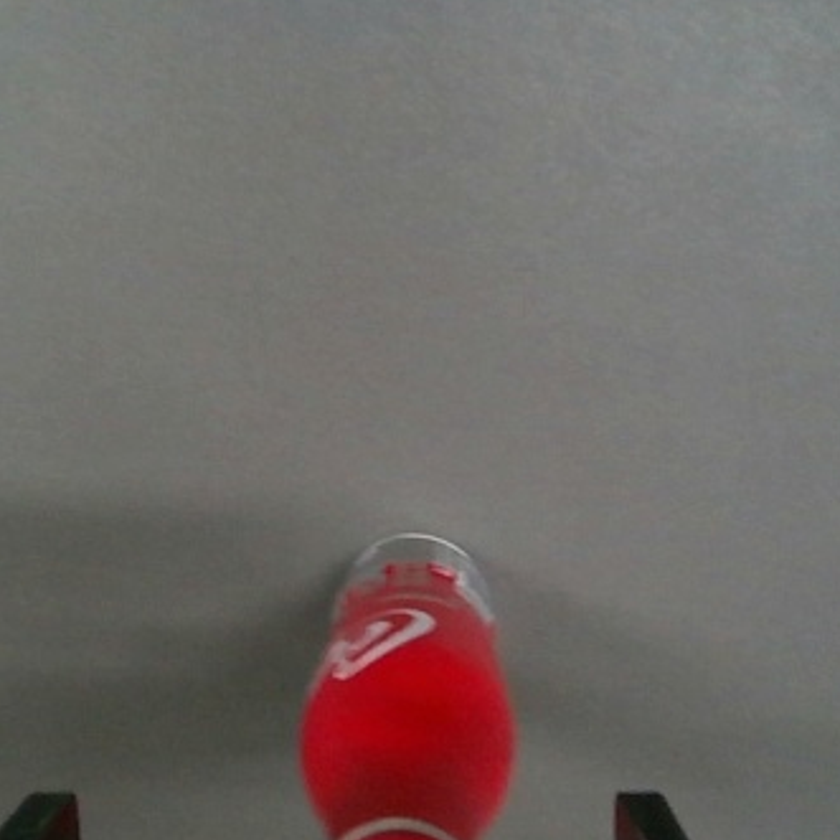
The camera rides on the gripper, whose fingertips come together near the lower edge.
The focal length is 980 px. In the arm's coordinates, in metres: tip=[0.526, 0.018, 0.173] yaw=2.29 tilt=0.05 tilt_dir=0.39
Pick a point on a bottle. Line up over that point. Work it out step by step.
Bottle: pixel (404, 727)
Spot straight below the gripper: (363, 648)
Offset right in the picture ≈ 0.010 m
Offset up in the picture ≈ -0.008 m
Picture right, in the arm's axes = (cos(yaw), sin(yaw)) = (cos(2.29), sin(2.29)) = (-0.659, 0.752)
Picture up, in the arm's axes = (-sin(yaw), cos(yaw)) = (-0.752, -0.659)
Move = offset right × picture right + offset up × picture up = 0.010 × (-0.659, 0.752) + (-0.008) × (-0.752, -0.659) = (-0.001, 0.013) m
Target = tip + move = (0.526, 0.018) + (-0.001, 0.013) = (0.525, 0.031) m
Distance to move = √((-0.001)² + 0.013²) = 0.013 m
Lined up before the move (within 0.02 m)? 0.013 < 0.02, so yes
